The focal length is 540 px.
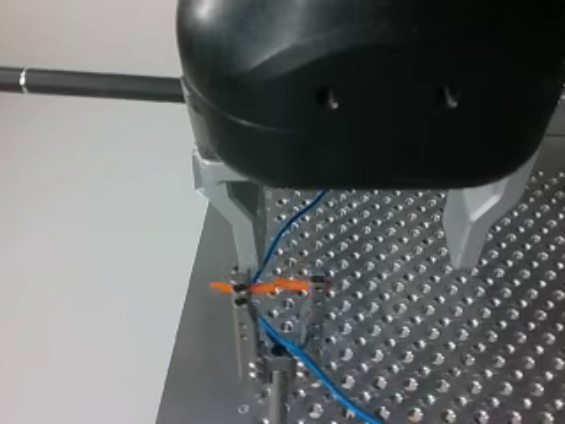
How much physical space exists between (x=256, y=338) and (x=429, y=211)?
29.3 centimetres

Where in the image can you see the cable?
(290, 221)

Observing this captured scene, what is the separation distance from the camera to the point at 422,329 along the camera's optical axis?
0.36 metres

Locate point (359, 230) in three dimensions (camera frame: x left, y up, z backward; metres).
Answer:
(-0.063, -0.015, -0.434)

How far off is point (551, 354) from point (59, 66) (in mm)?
1938

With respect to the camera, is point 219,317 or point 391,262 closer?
point 219,317

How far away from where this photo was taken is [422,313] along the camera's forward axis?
0.37 meters

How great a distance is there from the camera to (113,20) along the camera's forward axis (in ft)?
5.89

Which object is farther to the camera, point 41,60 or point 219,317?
point 41,60

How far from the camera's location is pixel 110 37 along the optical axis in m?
1.84

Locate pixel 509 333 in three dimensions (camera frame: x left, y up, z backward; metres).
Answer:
(-0.157, -0.084, -0.360)

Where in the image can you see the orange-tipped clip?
(260,287)

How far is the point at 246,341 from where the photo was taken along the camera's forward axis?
197 millimetres

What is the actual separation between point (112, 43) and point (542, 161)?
164.9cm

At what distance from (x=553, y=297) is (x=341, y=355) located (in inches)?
6.62

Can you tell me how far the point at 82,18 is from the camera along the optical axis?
1807mm

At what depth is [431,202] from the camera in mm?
464

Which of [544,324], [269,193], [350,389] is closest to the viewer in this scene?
[350,389]

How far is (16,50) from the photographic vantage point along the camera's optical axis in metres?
1.91
